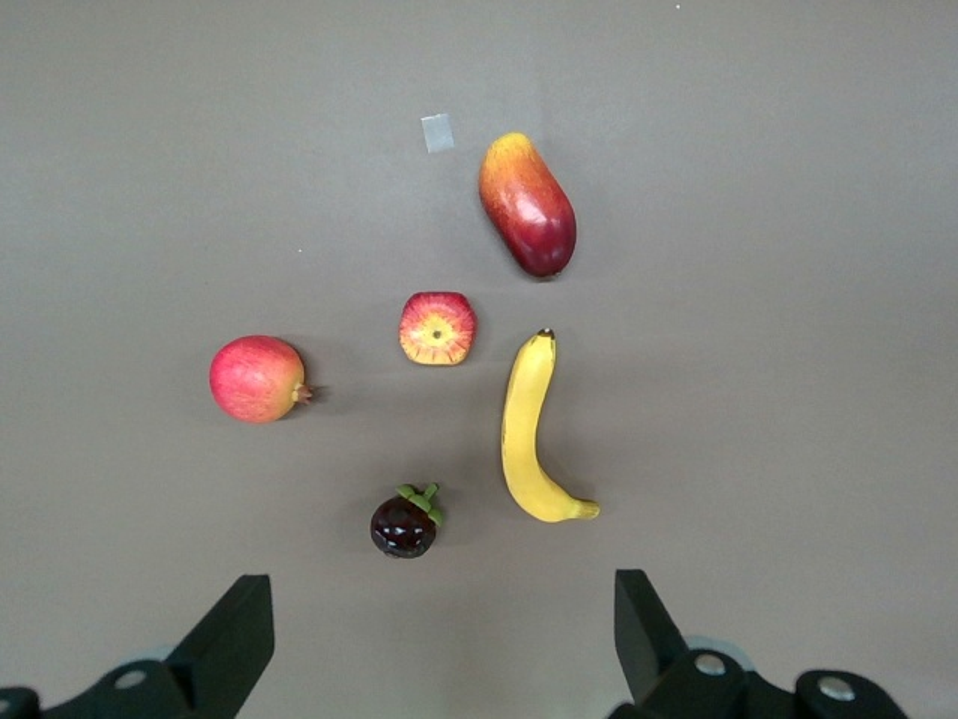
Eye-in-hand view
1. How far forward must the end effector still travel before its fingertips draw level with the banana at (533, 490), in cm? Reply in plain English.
Projected onto the approach axis, the distance from the fingertips to the banana at (533, 490) comes to 36.7 cm.
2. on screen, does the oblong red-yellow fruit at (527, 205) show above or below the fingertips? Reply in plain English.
In the image, the oblong red-yellow fruit at (527, 205) is above the fingertips.
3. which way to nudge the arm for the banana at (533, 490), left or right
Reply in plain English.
Relative to the end effector, the banana at (533, 490) falls on the right.
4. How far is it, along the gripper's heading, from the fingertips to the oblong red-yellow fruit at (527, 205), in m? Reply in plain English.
Counting only the direction the gripper points, the oblong red-yellow fruit at (527, 205) is ahead of the jaw tips by 0.320 m.
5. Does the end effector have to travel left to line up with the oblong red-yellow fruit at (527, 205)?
No
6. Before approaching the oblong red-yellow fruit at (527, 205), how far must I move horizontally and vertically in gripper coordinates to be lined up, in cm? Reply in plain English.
The sideways and vertical offset from the gripper's axis to the oblong red-yellow fruit at (527, 205) is 4.5 cm right and 16.4 cm up.
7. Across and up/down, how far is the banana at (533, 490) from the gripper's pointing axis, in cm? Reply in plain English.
The in-plane displacement from the gripper axis to the banana at (533, 490) amounts to 5.6 cm right and 8.5 cm down.
